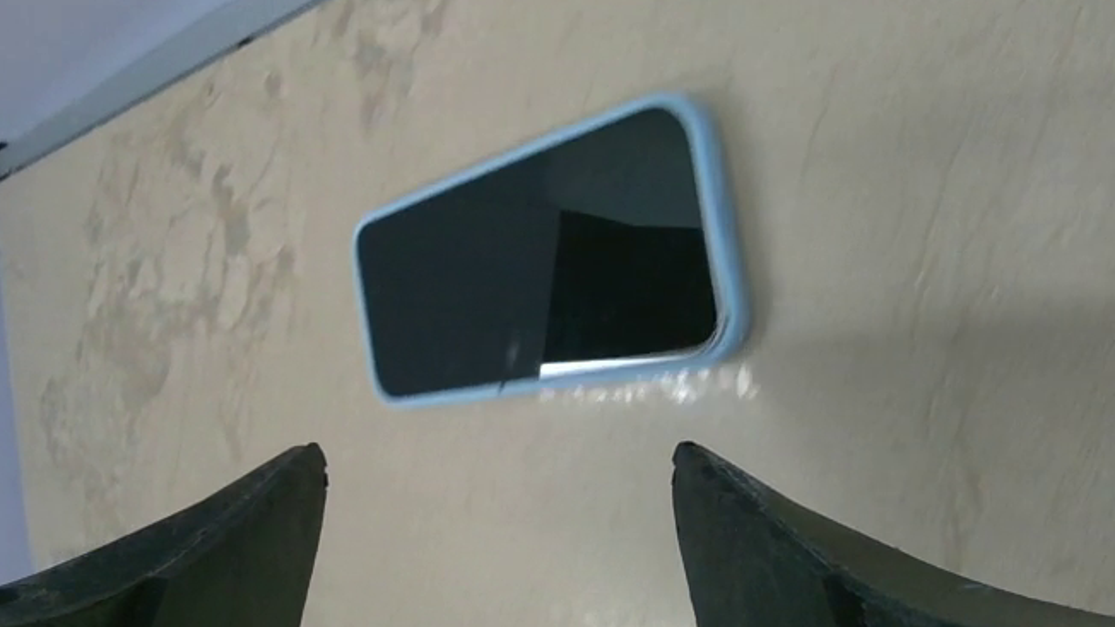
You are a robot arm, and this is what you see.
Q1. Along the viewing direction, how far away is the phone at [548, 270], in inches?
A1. Its depth is about 9.1 in.

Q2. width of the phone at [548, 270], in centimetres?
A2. Around 7.6 cm across.

